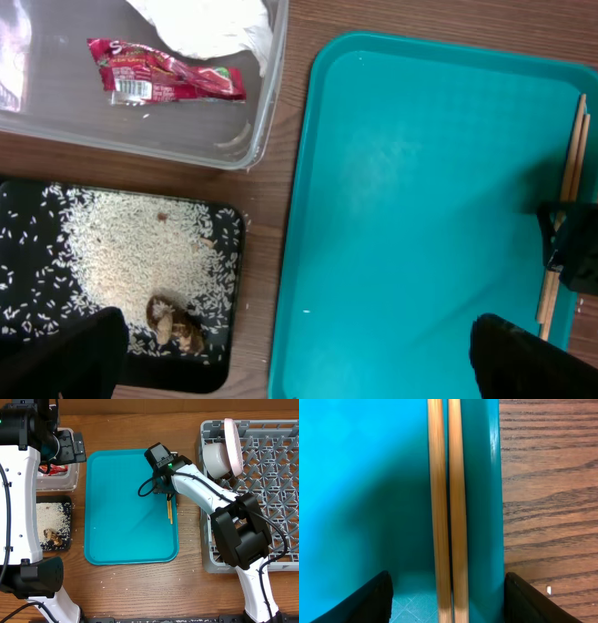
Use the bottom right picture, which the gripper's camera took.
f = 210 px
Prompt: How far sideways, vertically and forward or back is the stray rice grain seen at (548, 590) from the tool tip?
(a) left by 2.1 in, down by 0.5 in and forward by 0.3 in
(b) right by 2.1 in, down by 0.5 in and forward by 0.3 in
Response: b

